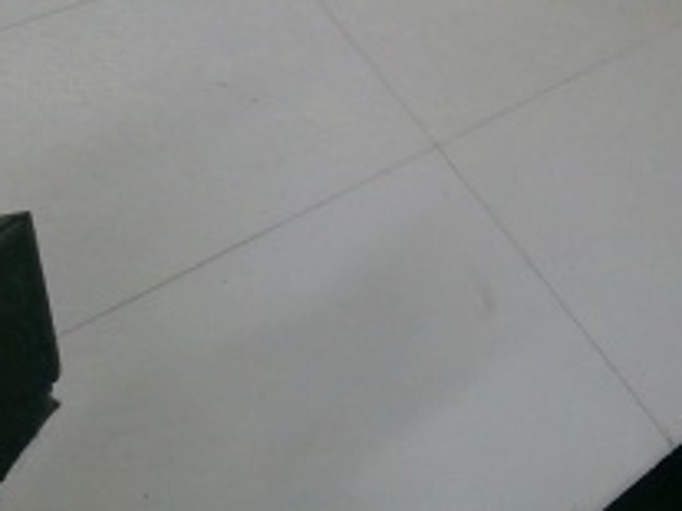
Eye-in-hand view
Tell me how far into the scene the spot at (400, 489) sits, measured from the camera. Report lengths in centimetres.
The spot at (400, 489) sits about 16.8 centimetres away.
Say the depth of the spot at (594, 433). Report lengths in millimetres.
I'd say 184 millimetres.
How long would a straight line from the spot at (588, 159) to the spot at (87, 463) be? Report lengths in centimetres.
16.9 centimetres or so.
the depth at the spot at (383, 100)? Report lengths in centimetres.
Roughly 22.2 centimetres from the viewpoint.
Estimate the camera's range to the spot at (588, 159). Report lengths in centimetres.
Depth: 22.7 centimetres.
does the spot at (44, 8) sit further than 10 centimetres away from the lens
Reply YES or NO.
YES
